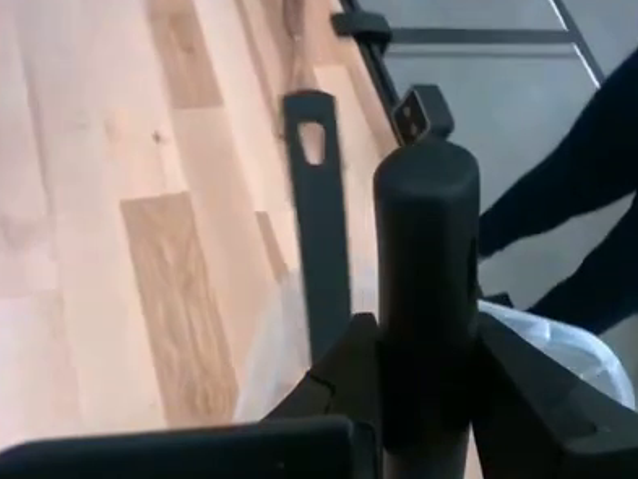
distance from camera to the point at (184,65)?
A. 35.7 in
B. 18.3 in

B

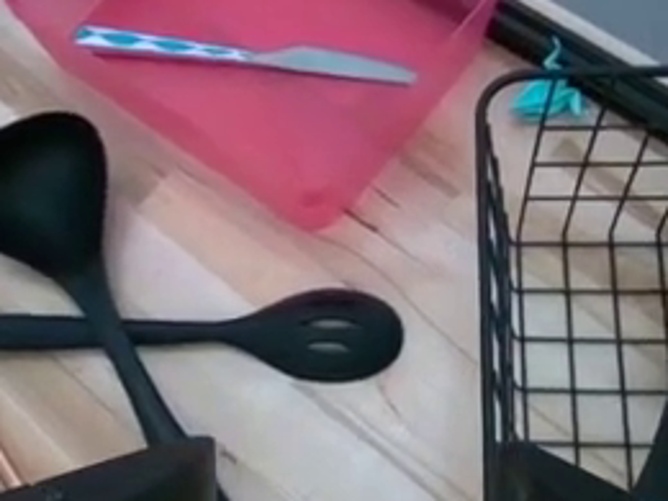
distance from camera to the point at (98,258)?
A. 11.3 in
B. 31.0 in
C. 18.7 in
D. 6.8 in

C

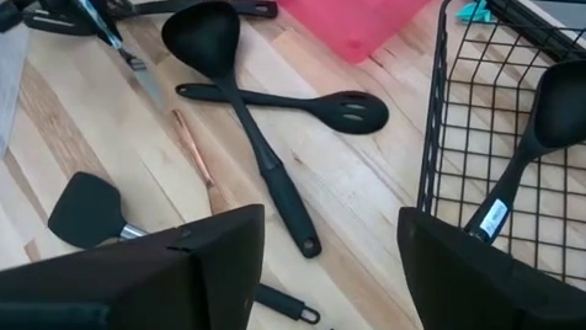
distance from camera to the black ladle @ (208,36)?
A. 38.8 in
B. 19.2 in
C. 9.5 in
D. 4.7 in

B

